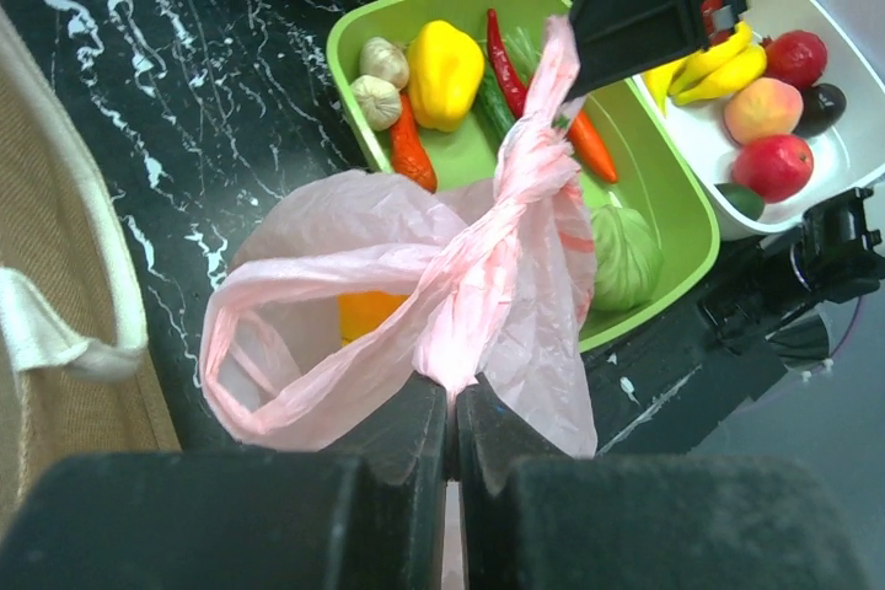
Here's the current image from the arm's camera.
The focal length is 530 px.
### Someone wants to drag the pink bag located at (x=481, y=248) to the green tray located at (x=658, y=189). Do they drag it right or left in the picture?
right

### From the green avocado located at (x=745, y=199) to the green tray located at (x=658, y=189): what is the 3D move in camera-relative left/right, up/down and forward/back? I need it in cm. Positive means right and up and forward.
[-9.9, 0.6, -1.7]

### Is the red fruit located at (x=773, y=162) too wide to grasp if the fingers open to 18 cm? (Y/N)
N

